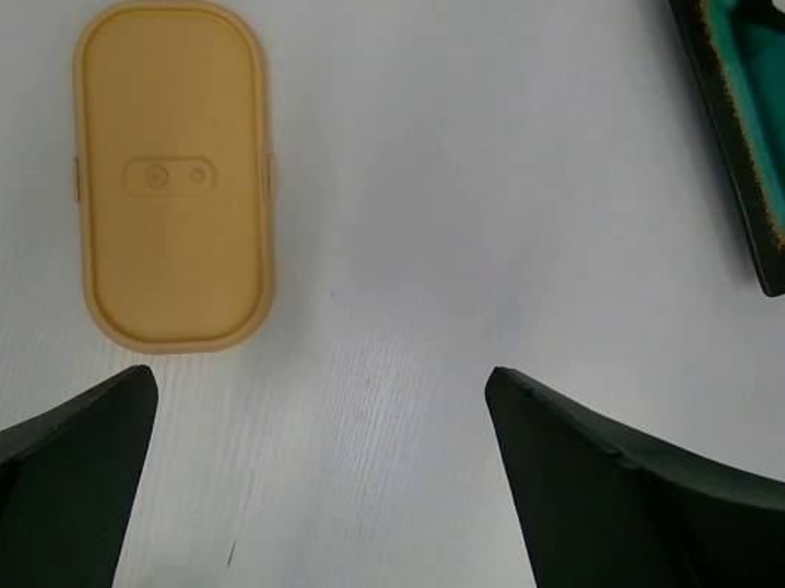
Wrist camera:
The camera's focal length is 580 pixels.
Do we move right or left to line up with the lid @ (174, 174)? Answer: left
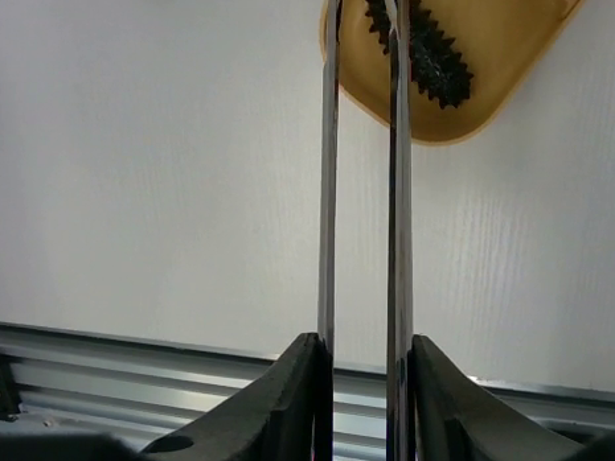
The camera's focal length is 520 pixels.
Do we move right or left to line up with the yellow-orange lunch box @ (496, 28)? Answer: right
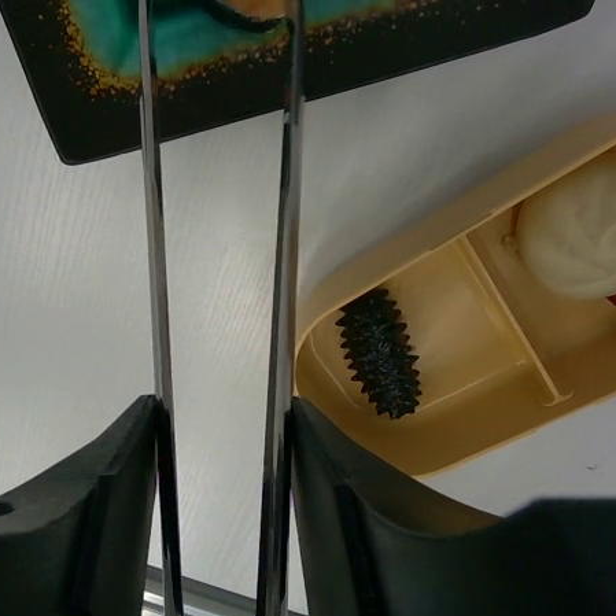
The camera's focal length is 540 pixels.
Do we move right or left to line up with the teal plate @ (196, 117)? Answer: left
